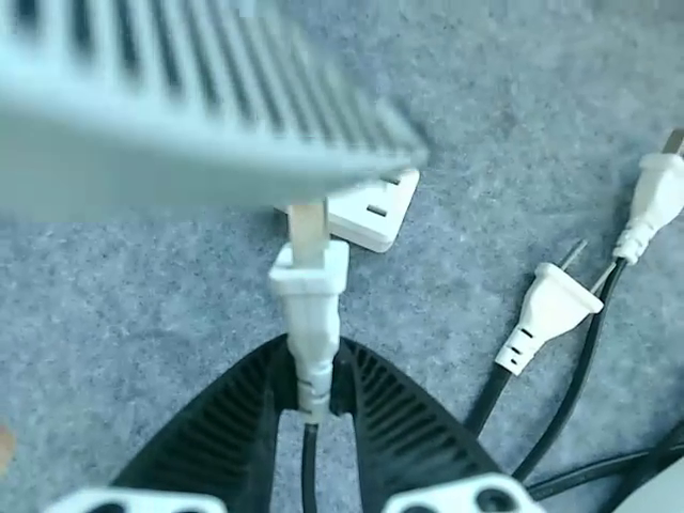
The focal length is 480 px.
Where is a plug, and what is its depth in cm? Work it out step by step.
Location: (557, 304)
Endpoints: (531, 286), (567, 331)
Size in pixels = sqrt((567 - 531)^2 + (331 - 286)^2) = 58 px
Physical size ≈ 1.9 cm
Distance = focal length * physical size / size in pixels = 480 * 1.9 / 58 = 15.7 cm
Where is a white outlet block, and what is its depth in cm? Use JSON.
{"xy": [367, 214], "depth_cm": 15.5}
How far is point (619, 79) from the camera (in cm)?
19.0
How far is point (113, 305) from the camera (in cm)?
16.7
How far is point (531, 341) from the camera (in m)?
0.164
